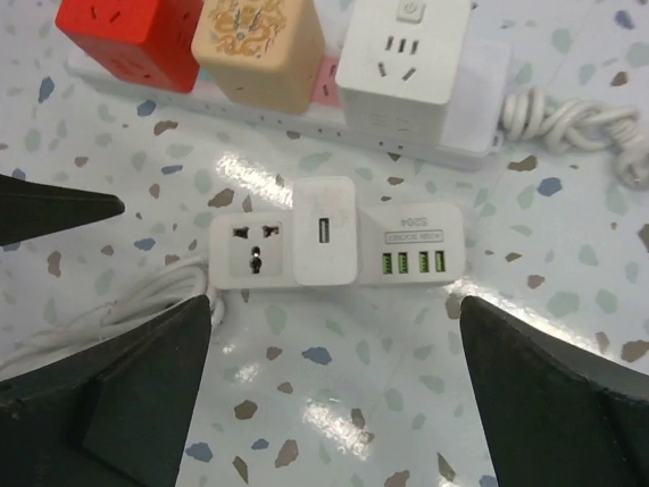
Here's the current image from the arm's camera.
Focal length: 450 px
the small white power strip at pixel (x=409, y=246) distance to camera (metres): 0.266
plug position in the image: (x=327, y=246)
long white power strip pixel: (x=472, y=94)
farther from camera (the surface at (x=258, y=186) vs the surface at (x=366, y=123)): surface at (x=258, y=186)
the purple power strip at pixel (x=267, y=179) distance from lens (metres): Not in this picture
